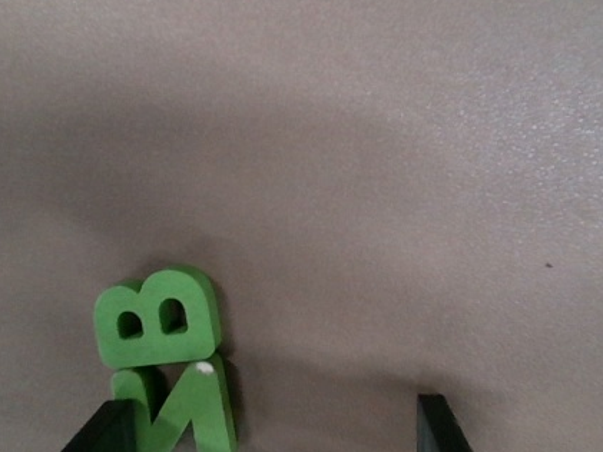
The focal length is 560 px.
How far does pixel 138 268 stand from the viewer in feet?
0.499

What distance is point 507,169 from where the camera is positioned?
0.460 ft

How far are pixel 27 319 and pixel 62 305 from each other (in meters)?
0.011

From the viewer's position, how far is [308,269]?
5.83 inches

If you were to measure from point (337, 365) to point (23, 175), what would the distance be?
0.100 m

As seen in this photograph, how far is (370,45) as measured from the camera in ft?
0.454

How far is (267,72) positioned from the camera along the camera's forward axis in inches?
5.56

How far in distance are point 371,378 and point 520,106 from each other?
0.081m

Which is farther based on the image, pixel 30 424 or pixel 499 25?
pixel 30 424

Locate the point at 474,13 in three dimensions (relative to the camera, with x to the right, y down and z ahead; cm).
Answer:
(4.3, -5.3, 13.5)

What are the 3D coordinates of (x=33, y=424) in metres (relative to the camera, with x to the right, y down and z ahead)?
(-0.077, 0.057, 0.161)

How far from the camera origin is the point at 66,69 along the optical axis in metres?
0.145

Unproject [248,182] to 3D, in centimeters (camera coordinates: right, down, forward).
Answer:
(-1.4, -1.2, 14.6)

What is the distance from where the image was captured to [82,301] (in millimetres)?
155

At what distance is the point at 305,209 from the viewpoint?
14.6 centimetres

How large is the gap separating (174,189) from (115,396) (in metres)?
0.058

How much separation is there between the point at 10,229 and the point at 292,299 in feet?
0.263

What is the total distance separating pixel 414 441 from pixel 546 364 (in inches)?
1.63

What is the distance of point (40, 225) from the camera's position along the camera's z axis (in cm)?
15.2
